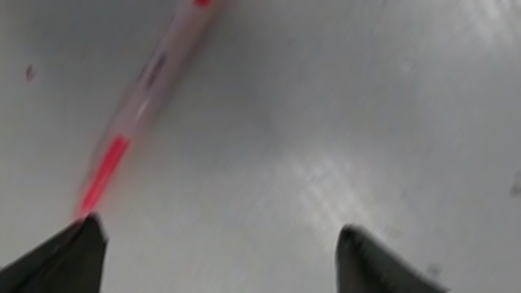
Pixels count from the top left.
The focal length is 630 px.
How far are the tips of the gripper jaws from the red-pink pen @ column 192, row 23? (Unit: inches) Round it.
3 inches
